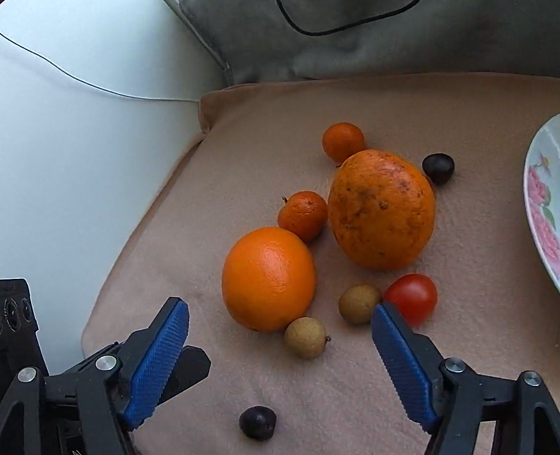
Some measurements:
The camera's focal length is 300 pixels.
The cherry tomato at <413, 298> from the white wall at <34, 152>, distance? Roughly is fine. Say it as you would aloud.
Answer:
Forty-one centimetres.
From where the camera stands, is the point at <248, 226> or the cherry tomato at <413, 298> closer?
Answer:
The cherry tomato at <413, 298>.
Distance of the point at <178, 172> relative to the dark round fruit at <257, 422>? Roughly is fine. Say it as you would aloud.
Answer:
Thirty-six centimetres.
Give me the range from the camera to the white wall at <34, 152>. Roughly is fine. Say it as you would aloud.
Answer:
Twenty-six centimetres.
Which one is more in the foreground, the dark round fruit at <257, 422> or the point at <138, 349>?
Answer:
The point at <138, 349>.
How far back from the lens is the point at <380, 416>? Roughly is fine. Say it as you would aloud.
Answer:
Fourteen centimetres.
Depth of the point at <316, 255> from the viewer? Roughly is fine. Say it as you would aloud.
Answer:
Twenty-three centimetres.
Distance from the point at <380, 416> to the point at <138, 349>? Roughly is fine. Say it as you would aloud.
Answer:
Fourteen centimetres.
